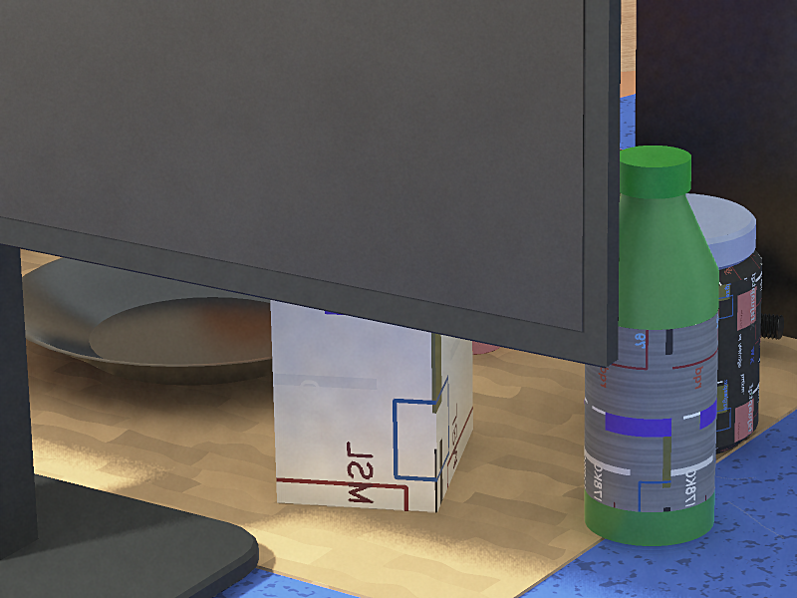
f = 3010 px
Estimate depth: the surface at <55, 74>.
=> Around 1.09 m.
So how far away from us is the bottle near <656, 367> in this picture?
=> Around 1.20 m.
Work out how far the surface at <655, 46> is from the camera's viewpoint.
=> Around 1.45 m.
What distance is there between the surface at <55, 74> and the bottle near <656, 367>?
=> Around 0.27 m.
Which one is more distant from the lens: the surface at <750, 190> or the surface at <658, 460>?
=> The surface at <750, 190>.
